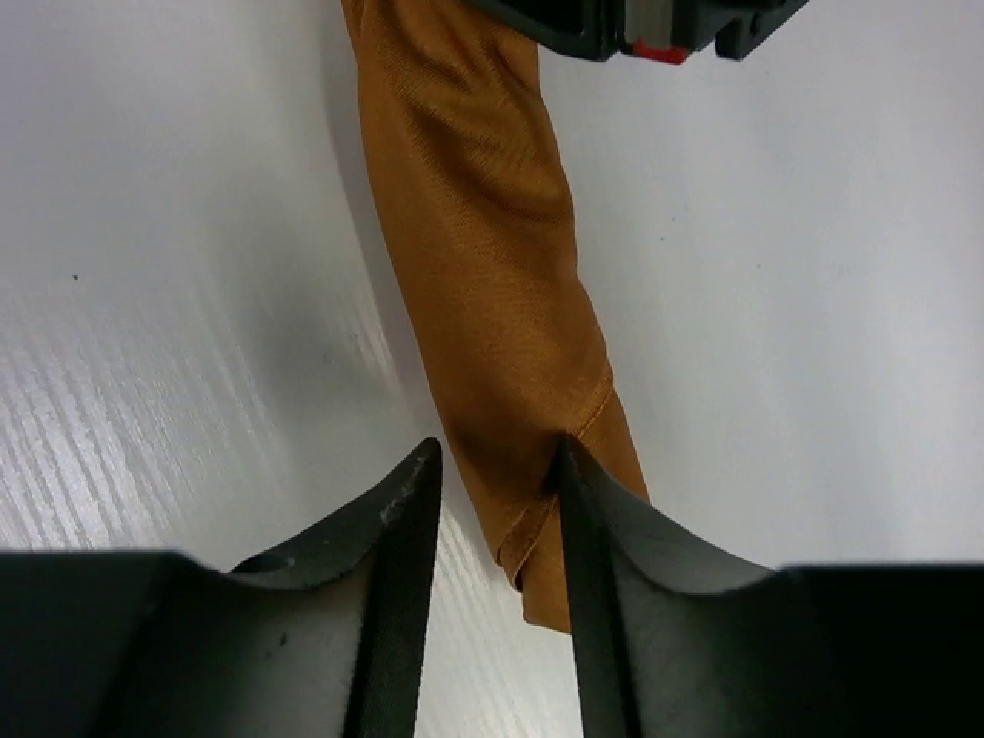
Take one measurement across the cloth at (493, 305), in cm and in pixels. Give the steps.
Physical span ≈ 4.4 cm
Endpoints: (413, 326), (582, 284)
Span in the image = √((582 - 413)² + (326 - 284)²) = 174 px
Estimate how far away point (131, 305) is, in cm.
13.5
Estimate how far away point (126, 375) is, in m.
0.136
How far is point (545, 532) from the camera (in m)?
0.150
